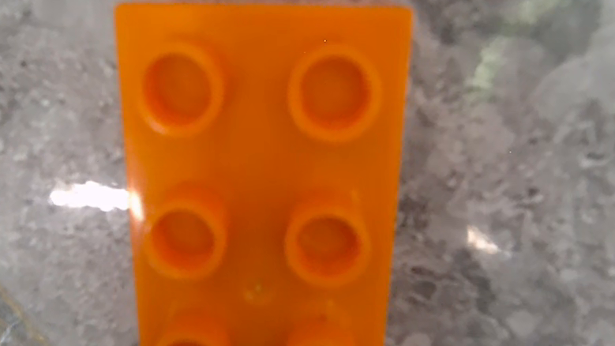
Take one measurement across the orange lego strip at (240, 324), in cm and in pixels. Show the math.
Actual size ≈ 3.1 cm
Edge pixels: (138, 323), (385, 326)
Size in pixels = √((385 − 138)² + (326 − 323)²) = 247 px
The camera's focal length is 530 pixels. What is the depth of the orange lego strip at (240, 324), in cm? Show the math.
Depth = focal length × actual size ÷ size in pixels = 530 × 3.1 ÷ 247 = 6.7 cm
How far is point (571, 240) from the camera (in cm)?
8.1
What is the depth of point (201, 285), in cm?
6.5
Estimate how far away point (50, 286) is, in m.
0.091
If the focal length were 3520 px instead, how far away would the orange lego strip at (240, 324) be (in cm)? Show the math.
Depth = focal length × actual size ÷ size in pixels = 3520 × 3.1 ÷ 247 = 44.2 cm
